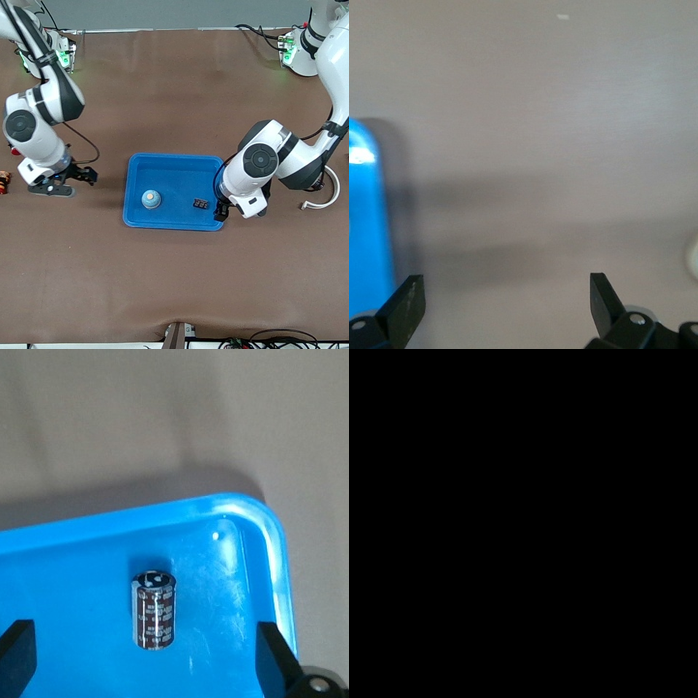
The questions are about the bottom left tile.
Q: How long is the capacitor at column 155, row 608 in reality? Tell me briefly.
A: close to 2.1 in
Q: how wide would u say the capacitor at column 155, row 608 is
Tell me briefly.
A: Around 1.1 in across.
